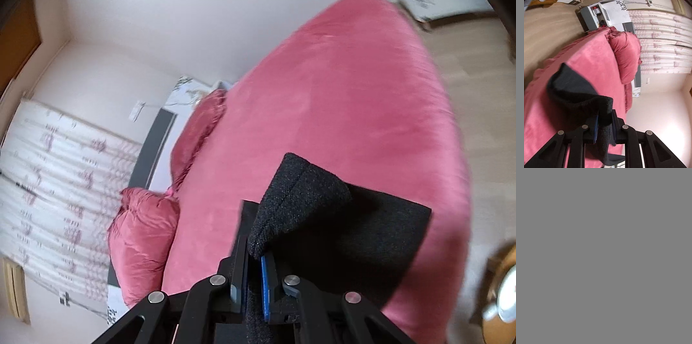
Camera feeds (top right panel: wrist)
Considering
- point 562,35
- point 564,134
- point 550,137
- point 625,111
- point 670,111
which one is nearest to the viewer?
point 564,134

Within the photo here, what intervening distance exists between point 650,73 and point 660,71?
30.5 centimetres

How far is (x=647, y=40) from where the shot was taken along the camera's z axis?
141.4 centimetres

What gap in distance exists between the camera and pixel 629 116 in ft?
7.904

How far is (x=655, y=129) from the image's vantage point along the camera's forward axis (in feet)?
5.743

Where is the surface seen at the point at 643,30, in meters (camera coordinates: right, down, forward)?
(0.770, -1.143, 1.272)

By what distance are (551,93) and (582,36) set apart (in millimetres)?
1280

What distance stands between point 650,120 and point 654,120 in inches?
5.27

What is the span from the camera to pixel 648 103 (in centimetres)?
246.2

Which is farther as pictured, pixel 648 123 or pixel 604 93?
pixel 648 123

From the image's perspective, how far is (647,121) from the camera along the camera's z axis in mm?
2056

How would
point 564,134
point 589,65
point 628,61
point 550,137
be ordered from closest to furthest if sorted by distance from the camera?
1. point 564,134
2. point 550,137
3. point 589,65
4. point 628,61

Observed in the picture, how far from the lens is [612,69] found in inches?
32.72

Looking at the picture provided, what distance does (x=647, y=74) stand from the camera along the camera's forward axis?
2.171 metres

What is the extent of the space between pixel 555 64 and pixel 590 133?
386mm

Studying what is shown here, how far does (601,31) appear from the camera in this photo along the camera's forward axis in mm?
780

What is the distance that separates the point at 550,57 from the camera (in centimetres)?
59.9

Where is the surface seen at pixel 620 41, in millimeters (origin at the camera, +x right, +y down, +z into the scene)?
(149, -498, 829)

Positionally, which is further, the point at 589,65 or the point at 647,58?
the point at 647,58

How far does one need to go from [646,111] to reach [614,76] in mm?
2131

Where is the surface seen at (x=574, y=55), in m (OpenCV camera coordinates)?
(-0.157, -0.142, 0.339)

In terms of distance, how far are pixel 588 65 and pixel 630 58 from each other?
2.488 feet

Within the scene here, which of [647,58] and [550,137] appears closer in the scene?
[550,137]
